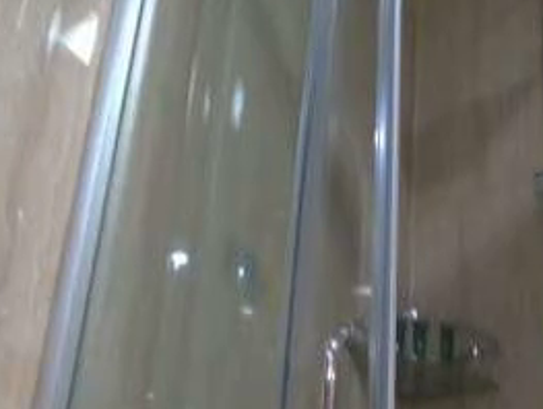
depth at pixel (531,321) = 129 centimetres.
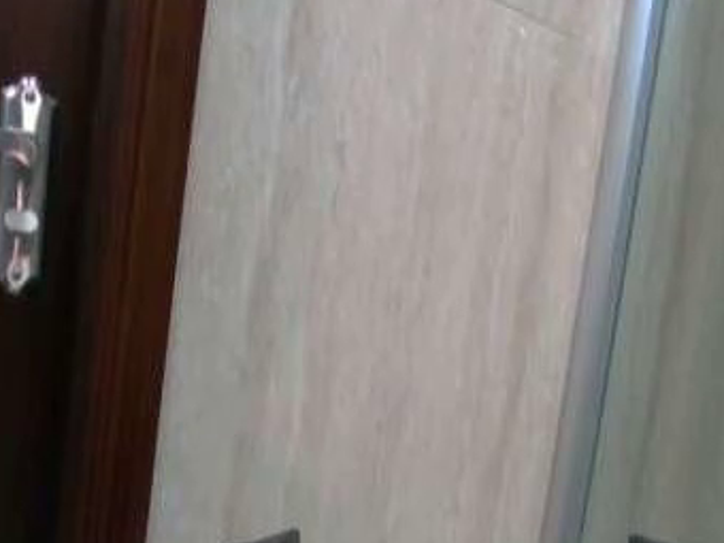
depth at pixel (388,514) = 73 centimetres.
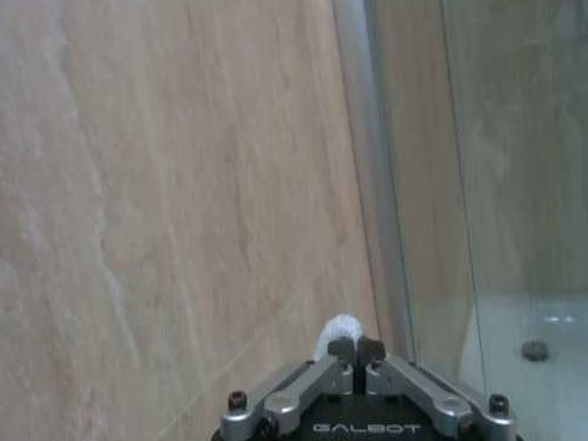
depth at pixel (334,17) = 44 centimetres.
